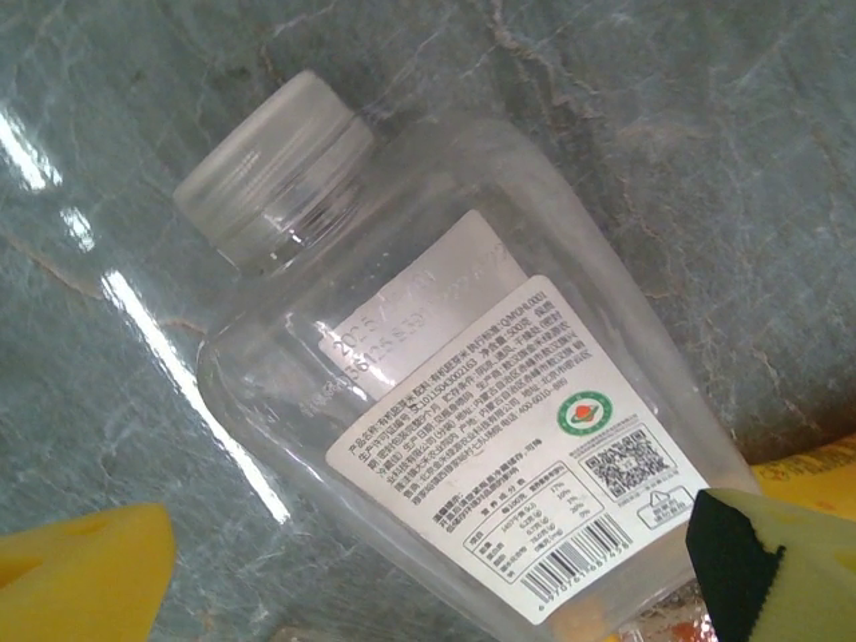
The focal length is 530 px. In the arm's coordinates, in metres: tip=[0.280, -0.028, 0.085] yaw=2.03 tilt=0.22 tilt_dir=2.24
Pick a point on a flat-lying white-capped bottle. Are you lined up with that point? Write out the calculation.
Flat-lying white-capped bottle: at (442, 401)
Going straight down, the gripper lands at: (406, 445)
Error right in the image ≈ 0.008 m
Error up in the image ≈ 0.011 m
Image right, in the arm's axes = (cos(yaw), sin(yaw)) = (cos(2.03), sin(2.03)) = (-0.443, 0.896)
Image up, in the arm's axes = (-sin(yaw), cos(yaw)) = (-0.896, -0.443)
Move = error right · image right + error up · image up = 0.008 · (-0.443, 0.896) + 0.011 · (-0.896, -0.443) = (-0.013, 0.002) m
Goal = tip + move = (0.280, -0.028) + (-0.013, 0.002) = (0.267, -0.026) m
Length of the move = √((-0.013)² + 0.002²) = 0.013 m
Lined up (within 0.02 m)? 0.013 < 0.02, so yes
